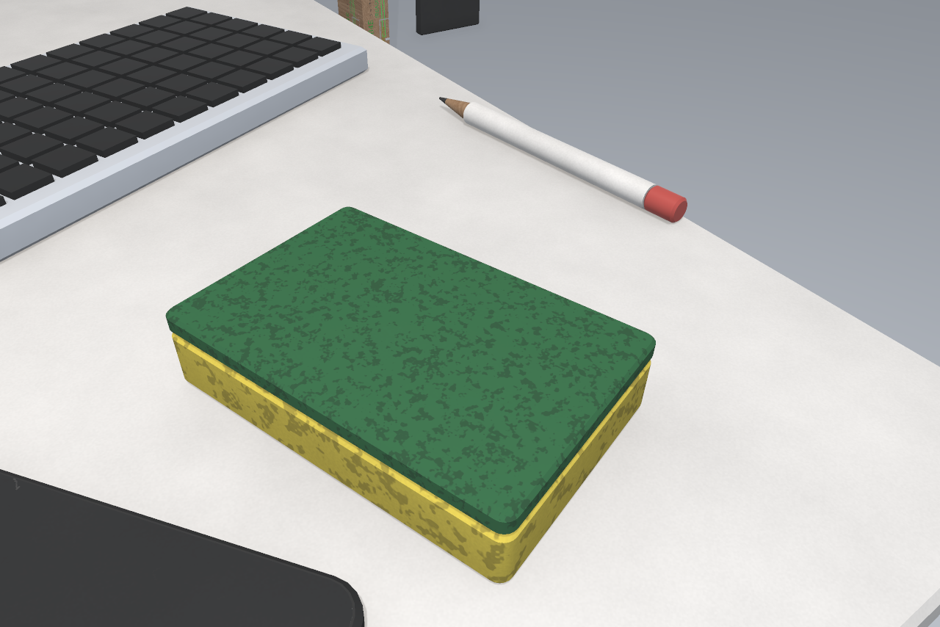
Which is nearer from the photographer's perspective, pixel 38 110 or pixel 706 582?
pixel 706 582

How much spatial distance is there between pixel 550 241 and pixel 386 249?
0.248 ft

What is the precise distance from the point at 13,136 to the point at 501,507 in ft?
0.846

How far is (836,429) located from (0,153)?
30.8 centimetres

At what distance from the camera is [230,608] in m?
0.145

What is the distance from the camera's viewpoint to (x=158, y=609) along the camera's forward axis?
5.69 inches

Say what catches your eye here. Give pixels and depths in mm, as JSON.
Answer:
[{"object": "sponge", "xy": [418, 379], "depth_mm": 173}]

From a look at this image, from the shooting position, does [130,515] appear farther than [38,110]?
No

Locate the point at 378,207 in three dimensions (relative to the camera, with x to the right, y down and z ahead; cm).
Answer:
(-3.6, -4.1, 28.4)

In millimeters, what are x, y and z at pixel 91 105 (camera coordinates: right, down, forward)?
(-162, -89, 311)

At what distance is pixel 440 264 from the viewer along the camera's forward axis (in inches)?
8.30

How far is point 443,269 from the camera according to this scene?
0.209 meters

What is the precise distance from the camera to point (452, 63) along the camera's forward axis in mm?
2326

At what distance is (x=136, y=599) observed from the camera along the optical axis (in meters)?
0.146

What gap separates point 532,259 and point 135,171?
159mm

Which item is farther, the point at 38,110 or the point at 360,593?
the point at 38,110

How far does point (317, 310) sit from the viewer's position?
0.634 ft

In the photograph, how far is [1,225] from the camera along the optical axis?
0.244 m
